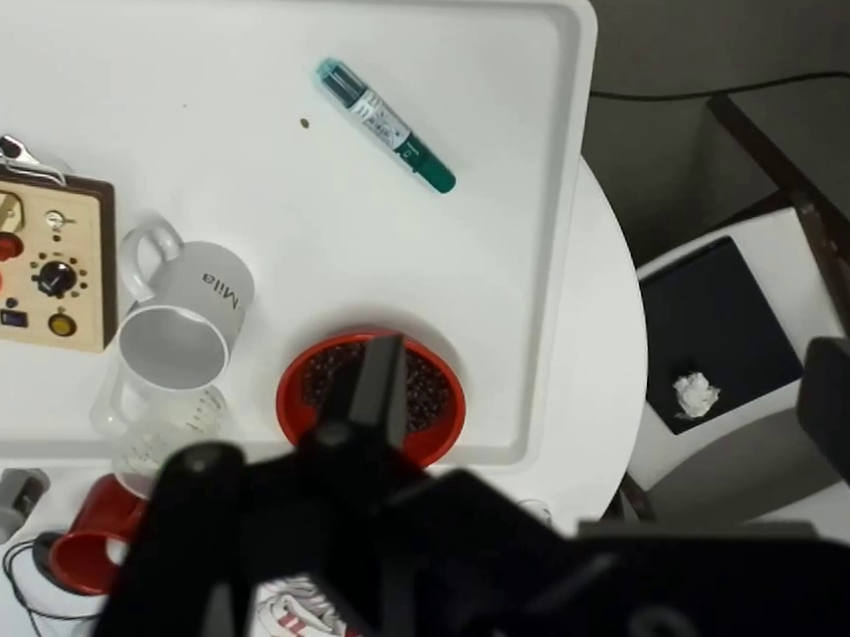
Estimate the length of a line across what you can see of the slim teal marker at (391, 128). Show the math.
Real size ≈ 13.2 cm
Endpoints: (321, 65), (454, 186)
Size in pixels = √((454 − 321)² + (186 − 65)²) = 180 px
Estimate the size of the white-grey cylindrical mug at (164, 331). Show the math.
Real size ≈ 11.8 cm
Endpoints: (146, 381), (197, 242)
Size in pixels = √((197 − 146)² + (381 − 242)²) = 148 px
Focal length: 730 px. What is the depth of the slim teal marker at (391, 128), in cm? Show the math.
Depth = focal length × real size / size in pixels = 730 × 13.2 / 180 = 53.5 cm
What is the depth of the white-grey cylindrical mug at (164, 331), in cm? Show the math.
Depth = focal length × real size / size in pixels = 730 × 11.8 / 148 = 58.2 cm
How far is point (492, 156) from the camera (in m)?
0.569
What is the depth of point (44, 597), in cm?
82.5
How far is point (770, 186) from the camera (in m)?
1.430
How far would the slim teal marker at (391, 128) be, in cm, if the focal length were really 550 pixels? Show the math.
Depth = focal length × real size / size in pixels = 550 × 13.2 / 180 = 40.3 cm
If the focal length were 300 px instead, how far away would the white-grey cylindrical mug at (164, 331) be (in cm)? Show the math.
Depth = focal length × real size / size in pixels = 300 × 11.8 / 148 = 23.9 cm
